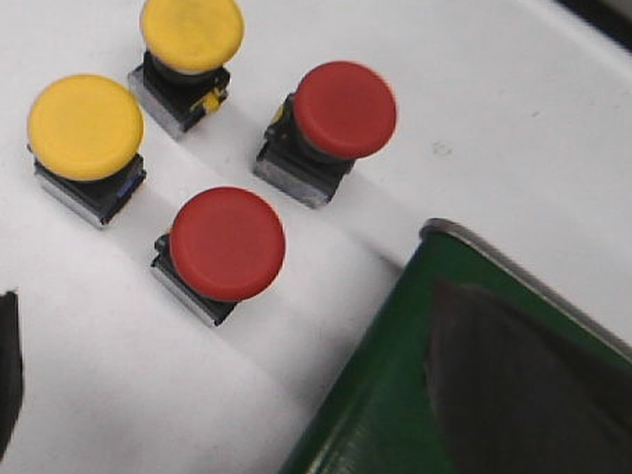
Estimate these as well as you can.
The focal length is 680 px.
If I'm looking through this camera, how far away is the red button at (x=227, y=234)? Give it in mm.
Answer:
Close to 224 millimeters.
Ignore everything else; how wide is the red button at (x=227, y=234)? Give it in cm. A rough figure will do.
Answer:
4 centimeters
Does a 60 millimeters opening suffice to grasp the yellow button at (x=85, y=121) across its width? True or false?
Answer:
True.
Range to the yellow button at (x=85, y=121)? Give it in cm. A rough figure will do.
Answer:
Estimated at 23 centimeters.
